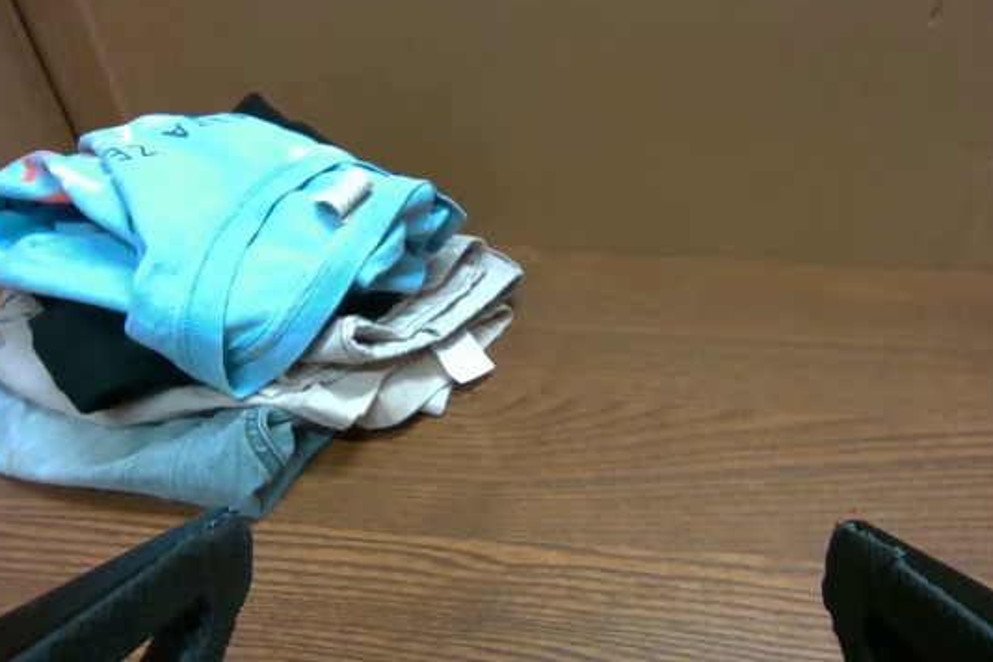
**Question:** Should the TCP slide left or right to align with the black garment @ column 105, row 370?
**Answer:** Left

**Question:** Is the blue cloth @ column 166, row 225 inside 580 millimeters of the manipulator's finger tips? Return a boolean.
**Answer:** True

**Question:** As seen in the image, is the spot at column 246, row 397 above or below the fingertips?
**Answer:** Above

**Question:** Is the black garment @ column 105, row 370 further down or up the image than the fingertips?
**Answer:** Up

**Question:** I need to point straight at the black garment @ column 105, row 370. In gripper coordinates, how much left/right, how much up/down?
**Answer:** Left by 0.21 meters; down by 0.07 meters

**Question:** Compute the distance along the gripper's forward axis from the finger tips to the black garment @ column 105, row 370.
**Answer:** 0.18 meters

